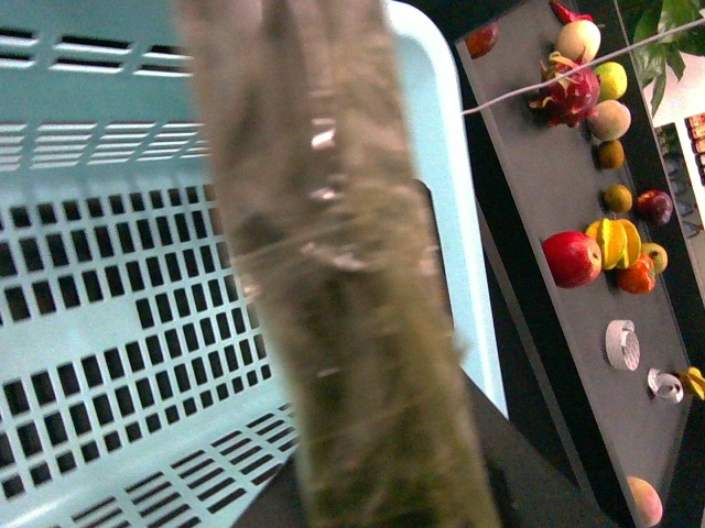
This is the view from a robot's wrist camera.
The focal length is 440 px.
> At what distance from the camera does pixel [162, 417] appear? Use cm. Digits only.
30.9
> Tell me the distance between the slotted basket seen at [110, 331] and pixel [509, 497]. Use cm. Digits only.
29.7
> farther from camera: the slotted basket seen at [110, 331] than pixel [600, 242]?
no
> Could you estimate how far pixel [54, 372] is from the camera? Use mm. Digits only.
270
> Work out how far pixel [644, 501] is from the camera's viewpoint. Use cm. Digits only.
82.4
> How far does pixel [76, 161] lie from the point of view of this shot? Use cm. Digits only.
26.8
